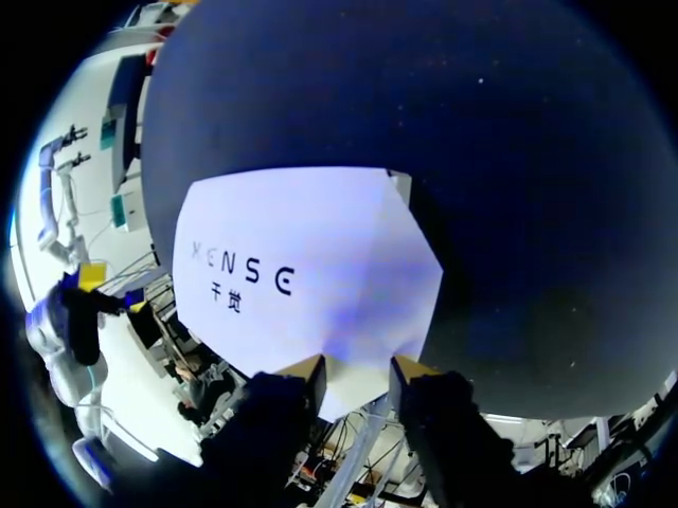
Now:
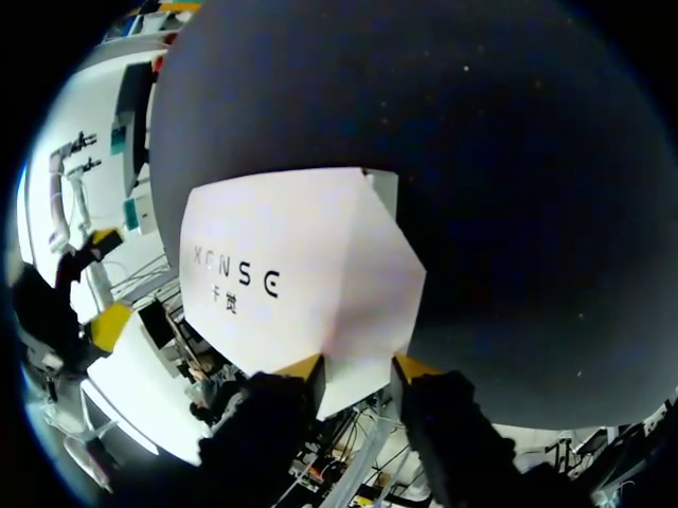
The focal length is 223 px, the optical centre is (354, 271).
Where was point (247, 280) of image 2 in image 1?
[255, 278]
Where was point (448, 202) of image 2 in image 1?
[459, 205]
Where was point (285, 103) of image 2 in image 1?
[297, 98]
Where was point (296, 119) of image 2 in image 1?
[308, 115]
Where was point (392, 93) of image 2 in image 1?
[410, 97]
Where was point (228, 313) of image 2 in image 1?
[230, 312]
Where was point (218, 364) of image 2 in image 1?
[206, 363]
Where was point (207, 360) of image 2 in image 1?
[194, 359]
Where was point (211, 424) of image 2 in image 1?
[200, 425]
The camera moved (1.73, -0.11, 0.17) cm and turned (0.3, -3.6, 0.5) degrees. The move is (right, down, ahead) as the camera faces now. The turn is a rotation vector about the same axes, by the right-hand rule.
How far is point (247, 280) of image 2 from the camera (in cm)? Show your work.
Match in image 1: (255, 278)
Lens distortion: too large to triangulate
Estimated depth ≈ 15.1 cm
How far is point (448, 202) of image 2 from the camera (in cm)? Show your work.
Match in image 1: (459, 205)
Lens distortion: too large to triangulate
Estimated depth ≈ 11.4 cm
